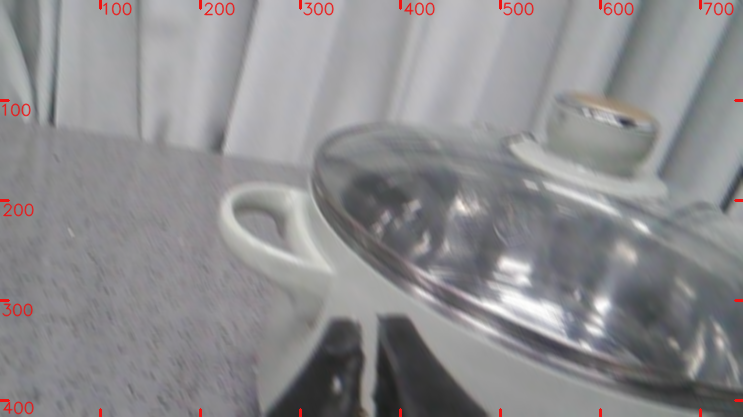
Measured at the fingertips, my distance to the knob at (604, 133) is 19.0 centimeters.
